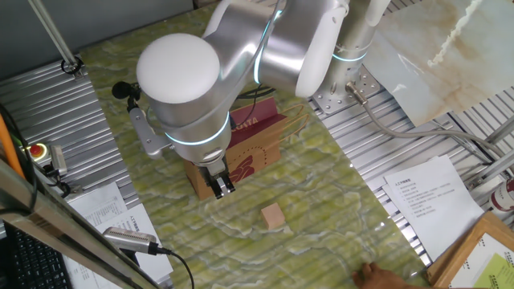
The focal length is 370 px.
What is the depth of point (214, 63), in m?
0.403
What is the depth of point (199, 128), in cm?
47.9
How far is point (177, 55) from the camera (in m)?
0.382
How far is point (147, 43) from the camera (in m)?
0.389
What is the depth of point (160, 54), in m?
0.382
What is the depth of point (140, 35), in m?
0.396
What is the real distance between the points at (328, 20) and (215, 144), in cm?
22.9
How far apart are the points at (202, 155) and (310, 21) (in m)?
0.243
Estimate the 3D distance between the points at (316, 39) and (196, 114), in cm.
17.4
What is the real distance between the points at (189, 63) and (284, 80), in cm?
14.6
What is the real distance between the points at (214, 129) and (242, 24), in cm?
14.1
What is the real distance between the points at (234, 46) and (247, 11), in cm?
6.5
